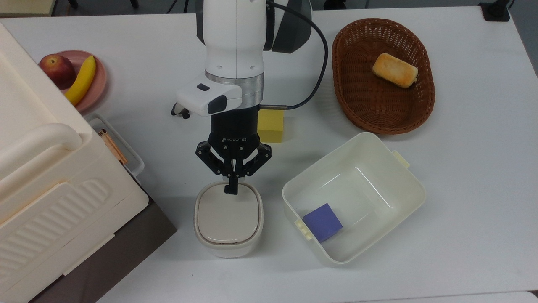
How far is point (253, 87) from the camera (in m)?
0.534
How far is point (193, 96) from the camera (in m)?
0.509
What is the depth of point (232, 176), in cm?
64.8
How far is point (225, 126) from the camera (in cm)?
56.3
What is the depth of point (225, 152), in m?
0.607
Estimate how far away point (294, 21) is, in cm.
56.7
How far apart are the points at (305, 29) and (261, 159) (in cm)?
21.8
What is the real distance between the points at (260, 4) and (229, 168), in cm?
26.9
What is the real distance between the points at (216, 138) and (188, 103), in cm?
10.6
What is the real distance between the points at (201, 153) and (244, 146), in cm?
7.2
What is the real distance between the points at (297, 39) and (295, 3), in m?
0.053
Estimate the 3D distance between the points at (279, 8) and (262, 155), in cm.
23.1
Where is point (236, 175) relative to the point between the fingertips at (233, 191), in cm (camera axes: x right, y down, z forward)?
0.8, -3.2, -3.4
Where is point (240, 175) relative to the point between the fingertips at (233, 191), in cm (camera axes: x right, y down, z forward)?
1.5, -3.2, -3.4
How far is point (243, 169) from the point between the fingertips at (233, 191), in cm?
5.5
